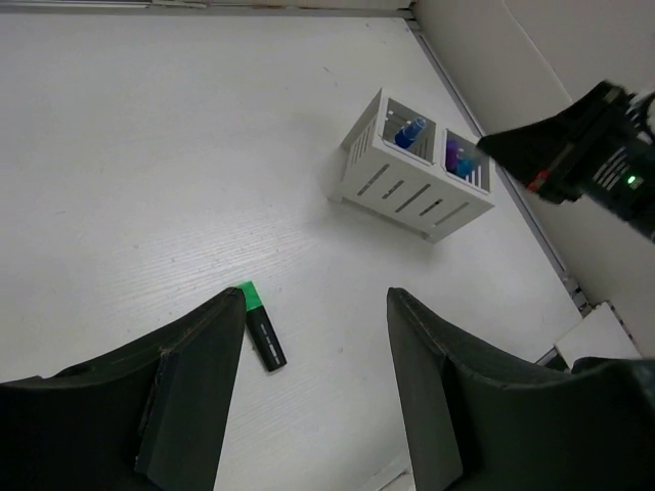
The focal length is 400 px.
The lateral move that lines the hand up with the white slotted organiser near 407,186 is 4 inches right.
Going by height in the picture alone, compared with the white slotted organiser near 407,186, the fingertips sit lower.
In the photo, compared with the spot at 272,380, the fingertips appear higher.
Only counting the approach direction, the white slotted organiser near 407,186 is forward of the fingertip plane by 12 inches.
